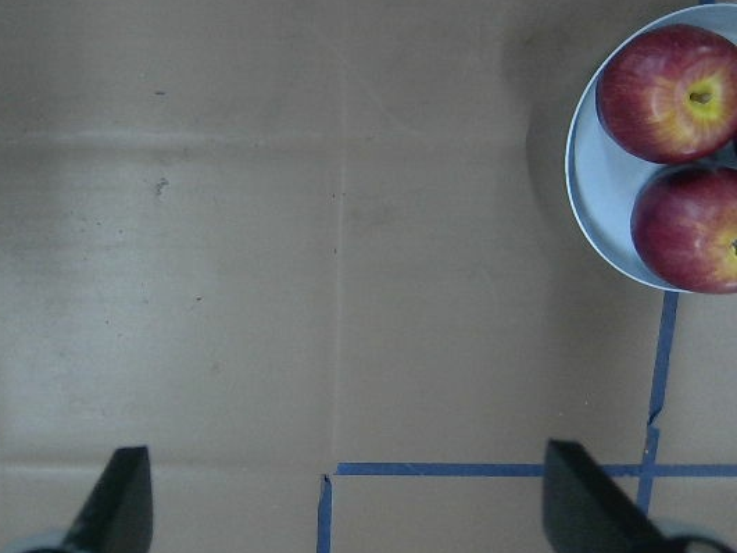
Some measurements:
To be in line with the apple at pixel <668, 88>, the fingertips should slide 18.9 centimeters to the right.
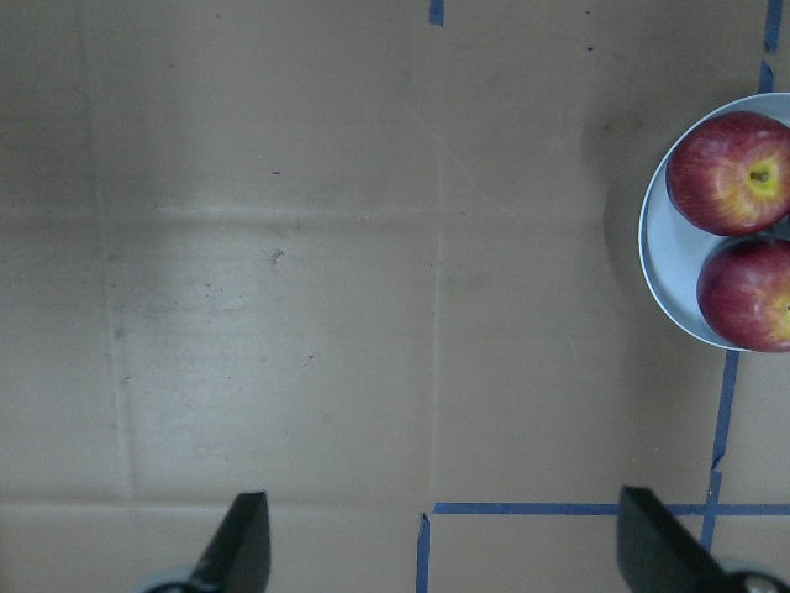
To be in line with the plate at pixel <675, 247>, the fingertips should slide 18.8 centimeters to the right.
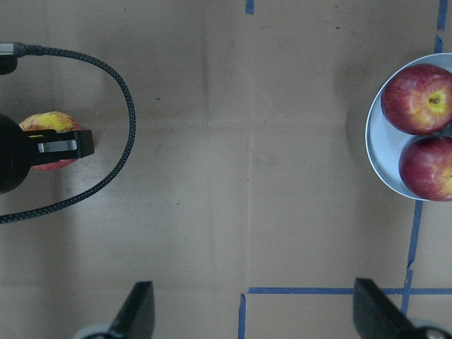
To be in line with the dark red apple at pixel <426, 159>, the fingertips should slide 21.1 centimeters to the right.
